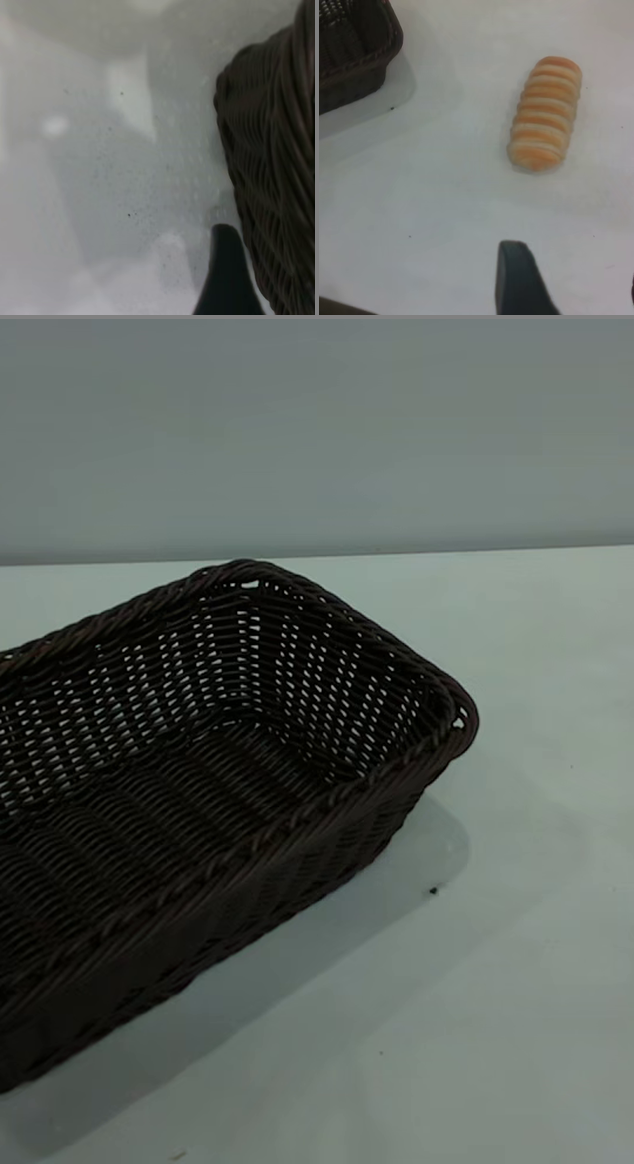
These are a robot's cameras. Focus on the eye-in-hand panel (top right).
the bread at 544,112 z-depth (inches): 18.0
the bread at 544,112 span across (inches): 2.5
